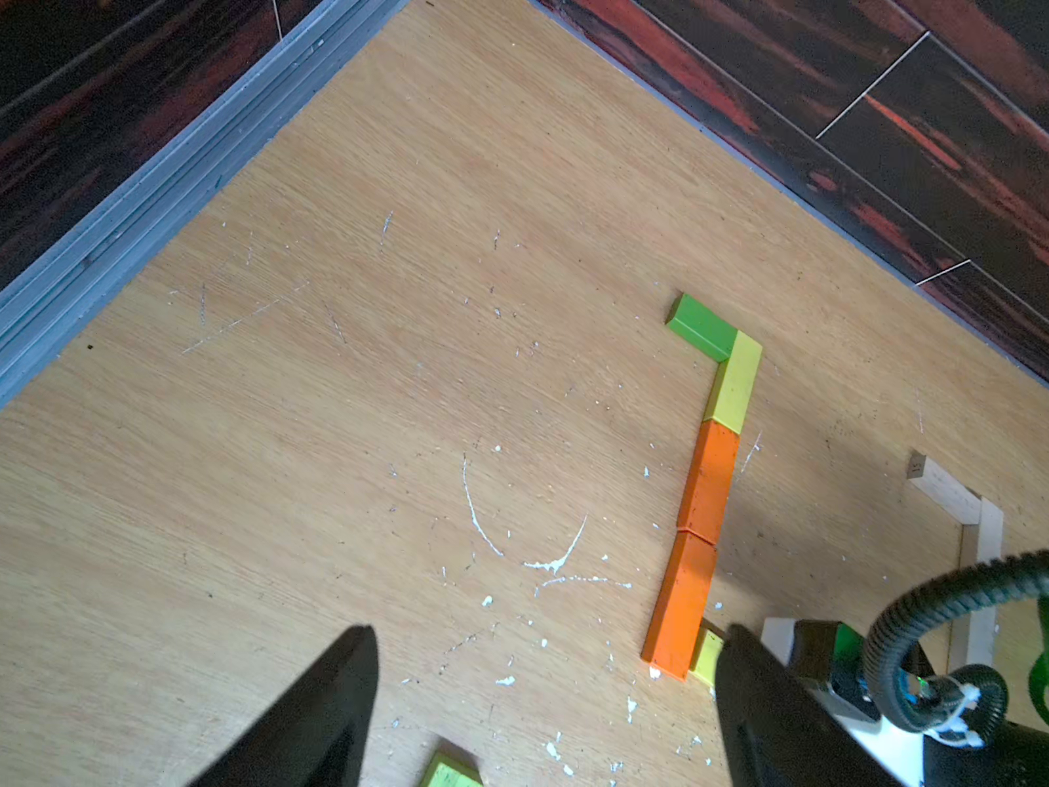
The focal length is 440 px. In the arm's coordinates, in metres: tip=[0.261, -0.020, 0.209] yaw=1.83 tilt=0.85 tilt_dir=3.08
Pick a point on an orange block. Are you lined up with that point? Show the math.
Orange block: pixel (690, 572)
Spot straight below the gripper: (428, 587)
Gap right in the picture ≈ 0.185 m
Gap up in the picture ≈ 0.007 m
Picture right, in the arm's axes = (cos(yaw), sin(yaw)) = (cos(1.83), sin(1.83)) = (-0.256, 0.967)
Picture up, in the arm's axes = (-sin(yaw), cos(yaw)) = (-0.967, -0.256)
Move = gap right * picture right + gap up * picture up = 0.185 * (-0.256, 0.967) + 0.007 * (-0.967, -0.256) = (-0.054, 0.177) m
Goal = tip + move = (0.261, -0.020) + (-0.054, 0.177) = (0.207, 0.157) m
Length of the move = sqrt((-0.054)^2 + 0.177^2) = 0.185 m
Lined up (within 0.02 m)? 0.185 >= 0.02, so no
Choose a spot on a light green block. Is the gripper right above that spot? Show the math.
Light green block: pixel (690, 321)
Spot straight below the gripper: (428, 587)
Gap right in the picture ≈ 0.205 m
Gap up in the picture ≈ 0.198 m
Picture right, in the arm's axes = (cos(yaw), sin(yaw)) = (cos(1.83), sin(1.83)) = (-0.256, 0.967)
Picture up, in the arm's axes = (-sin(yaw), cos(yaw)) = (-0.967, -0.256)
Move = gap right * picture right + gap up * picture up = 0.205 * (-0.256, 0.967) + 0.198 * (-0.967, -0.256) = (-0.244, 0.148) m
Goal = tip + move = (0.261, -0.020) + (-0.244, 0.148) = (0.017, 0.128) m
Length of the move = sqrt((-0.244)^2 + 0.148^2) = 0.285 m
Lined up (within 0.02 m)? 0.285 >= 0.02, so no
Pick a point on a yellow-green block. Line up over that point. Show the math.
Yellow-green block: pixel (738, 370)
Spot straight below the gripper: (428, 587)
Gap right in the picture ≈ 0.252 m
Gap up in the picture ≈ 0.162 m
Picture right, in the arm's axes = (cos(yaw), sin(yaw)) = (cos(1.83), sin(1.83)) = (-0.256, 0.967)
Picture up, in the arm's axes = (-sin(yaw), cos(yaw)) = (-0.967, -0.256)
Move = gap right * picture right + gap up * picture up = 0.252 * (-0.256, 0.967) + 0.162 * (-0.967, -0.256) = (-0.221, 0.202) m
Goal = tip + move = (0.261, -0.020) + (-0.221, 0.202) = (0.040, 0.182) m
Length of the move = sqrt((-0.221)^2 + 0.202^2) = 0.299 m
Lined up before the move (within 0.02 m)? 0.299 >= 0.02, so no
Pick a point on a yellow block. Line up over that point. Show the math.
Yellow block: pixel (703, 648)
Spot straight below the gripper: (428, 587)
Gap right in the picture ≈ 0.195 m
Gap up in the picture ≈ -0.042 m
Picture right, in the arm's axes = (cos(yaw), sin(yaw)) = (cos(1.83), sin(1.83)) = (-0.256, 0.967)
Picture up, in the arm's axes = (-sin(yaw), cos(yaw)) = (-0.967, -0.256)
Move = gap right * picture right + gap up * picture up = 0.195 * (-0.256, 0.967) + (-0.042) * (-0.967, -0.256) = (-0.009, 0.199) m
Goal = tip + move = (0.261, -0.020) + (-0.009, 0.199) = (0.252, 0.179) m
Length of the move = sqrt((-0.009)^2 + 0.199^2) = 0.199 m
Lined up before the move (within 0.02 m)? 0.199 >= 0.02, so no
